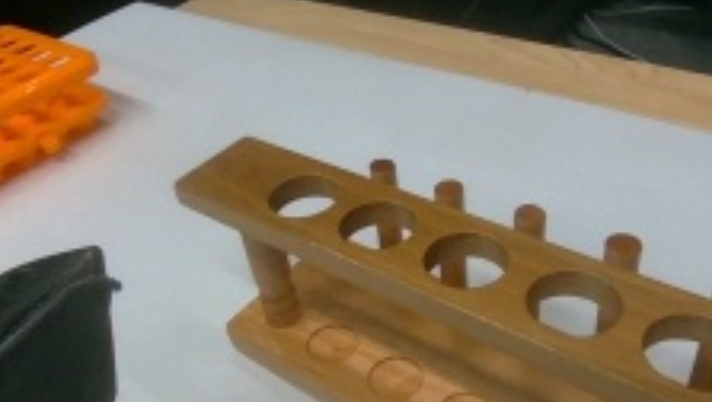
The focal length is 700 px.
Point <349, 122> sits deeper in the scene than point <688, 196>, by 98 mm.
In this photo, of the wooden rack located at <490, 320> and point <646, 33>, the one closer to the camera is the wooden rack located at <490, 320>.
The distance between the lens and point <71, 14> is 1261 mm.
